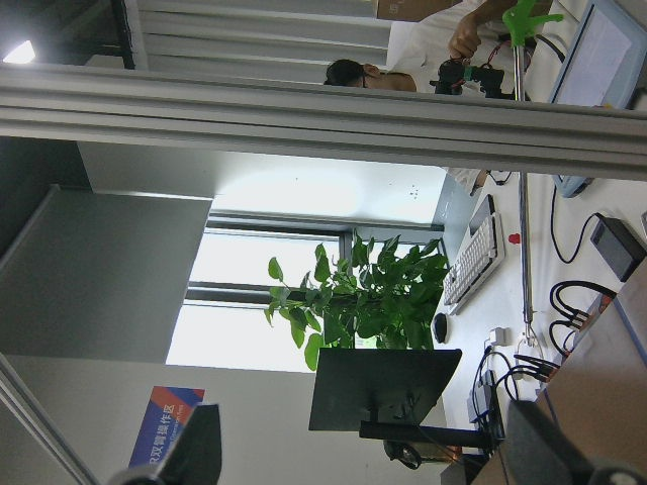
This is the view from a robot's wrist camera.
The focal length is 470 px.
Input: Could you estimate how much farther the surface at 225,399 is from the camera than the surface at 605,94? Use a full sentence.
Output: Compared with the surface at 605,94, the surface at 225,399 is farther from the lens by 1.97 m.
Input: Between the surface at 156,415 and the surface at 104,427, what's the distance? Use a full sentence.
Output: The surface at 104,427 lies at a distance from the surface at 156,415 of about 0.27 m.
Input: which is deeper the surface at 156,415 or the surface at 562,255
Use a full sentence.
Output: Between the surface at 156,415 and the surface at 562,255, the one lying at greater depth is the surface at 156,415.
Input: How far does the surface at 481,434 lie from the point of view of this shot? Use a full sentence.
Output: The surface at 481,434 sits 1.15 m from the camera.
Input: How far apart are the surface at 605,94 and the surface at 481,434 in real space, point to point? Use a full sentence.
Output: From the surface at 605,94 to the surface at 481,434 it is 0.82 m.
Input: Where along the depth axis is the surface at 104,427, counting from the camera? Use a full sentence.
Output: The distance between the camera and the surface at 104,427 comes out to 2.56 m.
